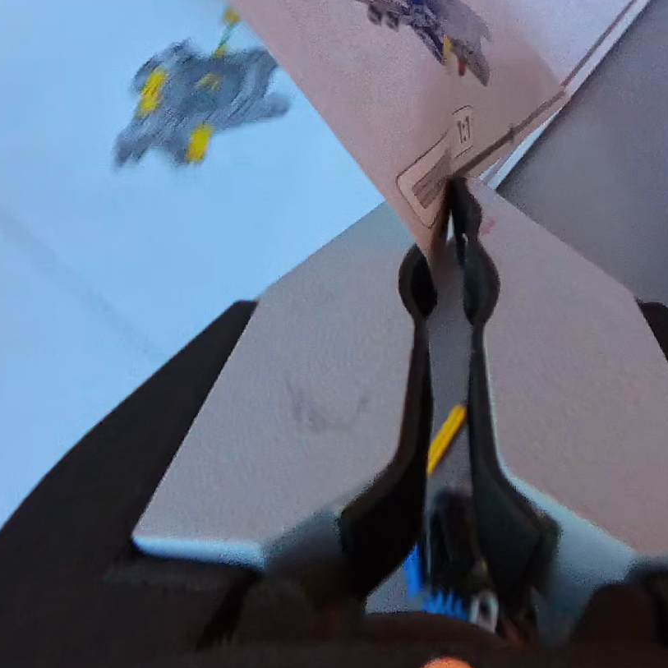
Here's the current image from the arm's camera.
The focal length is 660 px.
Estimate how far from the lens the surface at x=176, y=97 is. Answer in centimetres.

20.7 centimetres

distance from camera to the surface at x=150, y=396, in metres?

0.088 metres

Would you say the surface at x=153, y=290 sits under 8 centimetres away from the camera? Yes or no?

No

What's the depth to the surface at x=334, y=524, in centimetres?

7.1 centimetres

